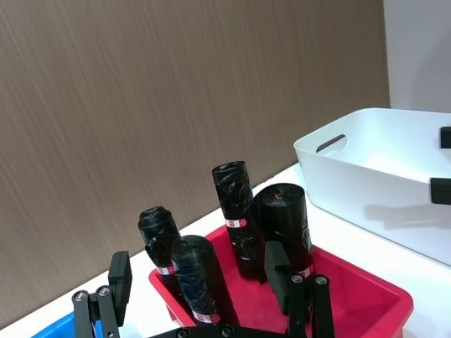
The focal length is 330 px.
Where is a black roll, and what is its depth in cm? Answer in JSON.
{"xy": [202, 283], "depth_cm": 29.6}
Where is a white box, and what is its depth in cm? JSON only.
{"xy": [370, 176], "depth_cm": 43.2}
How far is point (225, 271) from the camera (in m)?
0.486
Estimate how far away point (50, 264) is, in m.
0.539
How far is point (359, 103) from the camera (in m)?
0.804
